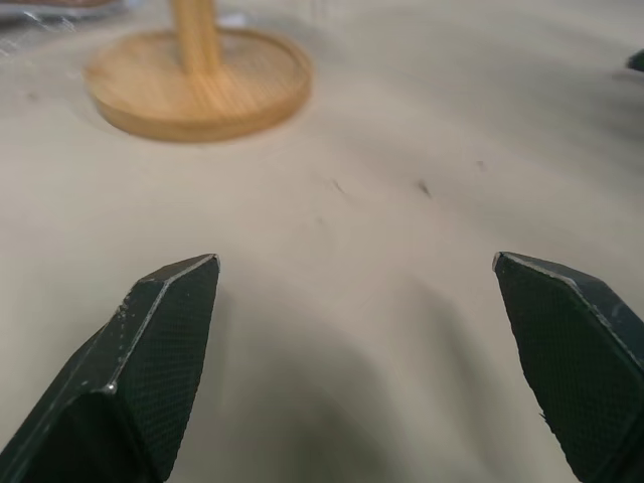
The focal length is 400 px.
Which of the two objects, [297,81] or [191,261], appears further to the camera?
[297,81]

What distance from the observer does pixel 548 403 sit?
0.257 feet

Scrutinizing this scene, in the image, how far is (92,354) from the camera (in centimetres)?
6.0

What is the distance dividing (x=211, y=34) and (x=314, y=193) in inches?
4.45

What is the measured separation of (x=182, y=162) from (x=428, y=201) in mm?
118

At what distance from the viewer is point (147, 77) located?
224 mm

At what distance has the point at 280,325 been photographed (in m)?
0.123

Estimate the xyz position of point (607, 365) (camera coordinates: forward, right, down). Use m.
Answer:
(0.062, 0.045, 0.019)

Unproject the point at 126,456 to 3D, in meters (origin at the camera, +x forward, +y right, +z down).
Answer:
(0.061, -0.030, 0.033)

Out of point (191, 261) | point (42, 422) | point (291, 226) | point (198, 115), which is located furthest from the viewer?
point (198, 115)

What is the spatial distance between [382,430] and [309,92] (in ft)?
0.651

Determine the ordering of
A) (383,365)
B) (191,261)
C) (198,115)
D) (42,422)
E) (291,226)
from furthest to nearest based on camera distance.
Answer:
(198,115)
(291,226)
(383,365)
(191,261)
(42,422)

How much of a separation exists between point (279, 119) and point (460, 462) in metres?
0.181

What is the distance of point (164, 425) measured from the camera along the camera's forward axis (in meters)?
0.068

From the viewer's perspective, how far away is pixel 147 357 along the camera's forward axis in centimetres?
6.4

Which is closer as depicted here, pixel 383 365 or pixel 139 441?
pixel 139 441

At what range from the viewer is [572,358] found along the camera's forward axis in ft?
0.232

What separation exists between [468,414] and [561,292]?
0.050 metres

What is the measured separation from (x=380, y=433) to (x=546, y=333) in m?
0.050

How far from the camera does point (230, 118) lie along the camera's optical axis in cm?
20.1

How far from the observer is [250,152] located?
201mm

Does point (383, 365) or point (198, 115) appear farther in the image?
point (198, 115)

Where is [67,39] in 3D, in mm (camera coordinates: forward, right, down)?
(287, -186, -150)
